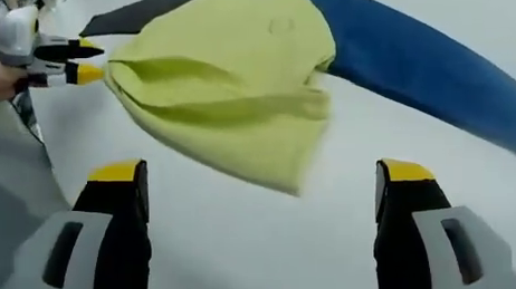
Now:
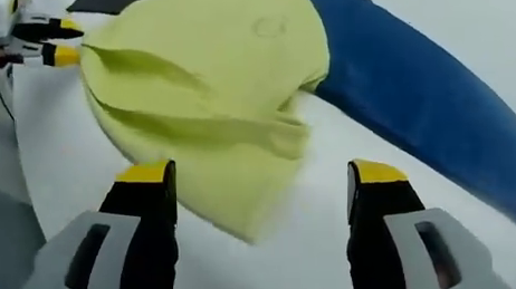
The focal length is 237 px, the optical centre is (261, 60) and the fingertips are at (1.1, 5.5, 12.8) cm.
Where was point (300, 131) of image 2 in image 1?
[323, 97]
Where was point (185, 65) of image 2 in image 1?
[215, 62]
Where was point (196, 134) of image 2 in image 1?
[234, 115]
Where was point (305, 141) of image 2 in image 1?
[327, 104]
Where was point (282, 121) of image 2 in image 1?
[309, 91]
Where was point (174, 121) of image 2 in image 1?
[214, 108]
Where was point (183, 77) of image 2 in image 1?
[216, 73]
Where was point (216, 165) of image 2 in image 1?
[256, 136]
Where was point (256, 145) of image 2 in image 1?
[289, 114]
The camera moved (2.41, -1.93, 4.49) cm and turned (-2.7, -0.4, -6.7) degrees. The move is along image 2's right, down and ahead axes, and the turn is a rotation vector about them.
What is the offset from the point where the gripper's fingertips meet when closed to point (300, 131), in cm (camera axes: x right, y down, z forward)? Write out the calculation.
Match in image 1: (323, 97)
Lens distortion: small
Corrected for the turn = (323, 97) rotated by (2.7, 0.4, 6.7) degrees = (320, 93)
Parallax in y = 93 - 131 = -38 px
Pixels from centre = 93 - 60 = 33 px
Depth = (focal length * move down - pixels from centre * move ahead) / parallax = (237 * (-1.93) - 33 * 4.49) / (-38) = (-457.41 - 148.17) / (-38) = -605.58 / (-38) = 15.9 cm
Right of the camera ~ 2.7 cm
Down from the camera ~ 5.0 cm
From the fingertips = (right, down, depth) - fingertips = (2.7, 5.0, 15.9) - (1.1, 5.5, 12.8) = (1.6, -0.5, 3.1) cm
Would the fingertips close on that exact spot? no
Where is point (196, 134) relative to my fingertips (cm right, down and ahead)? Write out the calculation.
Match in image 1: (234, 115)
Lens distortion: too large to triangulate
Depth ~ 16.9 cm
Right of the camera ~ -5.0 cm
Down from the camera ~ 5.6 cm
From the fingertips = (right, down, depth) - fingertips = (-5.0, 5.6, 16.9) - (1.1, 5.5, 12.8) = (-6.1, 0.1, 4.1) cm
Would the fingertips close on that exact spot? no
